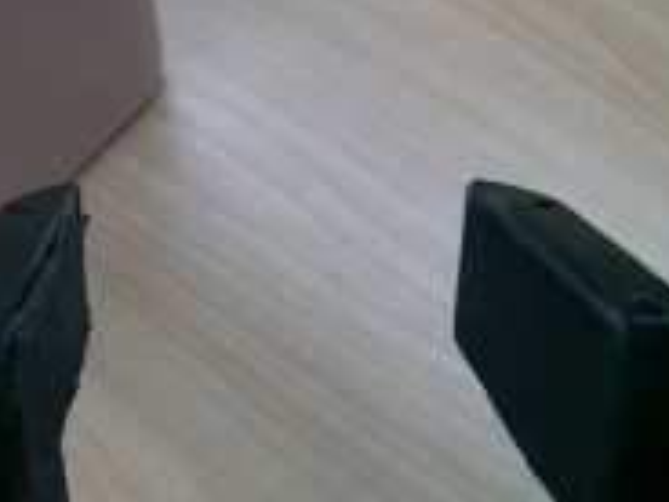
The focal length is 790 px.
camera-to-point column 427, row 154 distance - 0.277 m.
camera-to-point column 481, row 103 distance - 0.286 m.
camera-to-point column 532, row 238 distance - 0.089 m.
